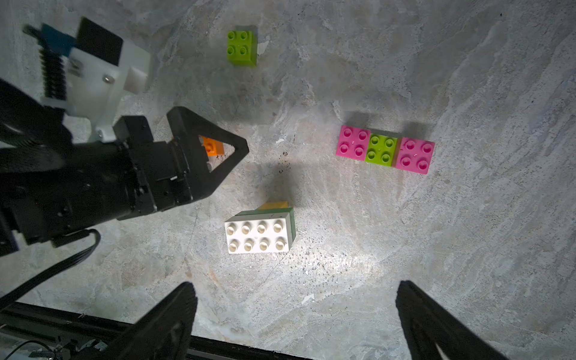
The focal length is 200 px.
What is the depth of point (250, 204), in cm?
27.9
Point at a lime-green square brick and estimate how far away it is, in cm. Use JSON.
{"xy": [243, 41], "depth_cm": 24.2}
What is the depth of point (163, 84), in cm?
28.6
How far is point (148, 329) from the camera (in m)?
0.070
